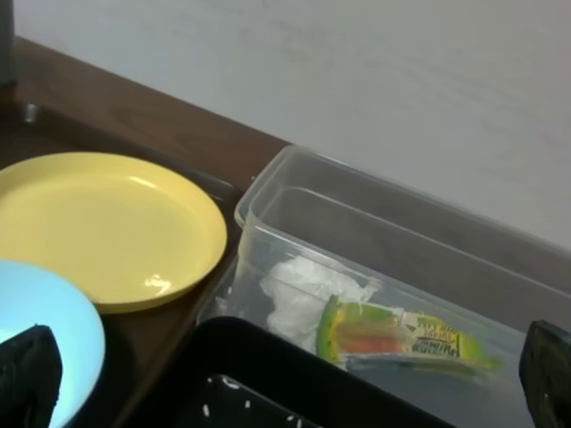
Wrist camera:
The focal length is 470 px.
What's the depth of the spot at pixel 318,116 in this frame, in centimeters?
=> 60.0cm, roughly.
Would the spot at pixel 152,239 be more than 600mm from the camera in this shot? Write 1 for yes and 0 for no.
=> 0
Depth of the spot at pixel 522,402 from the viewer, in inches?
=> Looks like 12.7in.
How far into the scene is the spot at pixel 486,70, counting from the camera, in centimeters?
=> About 52.4cm.
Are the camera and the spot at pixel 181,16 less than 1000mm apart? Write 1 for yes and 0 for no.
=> 1
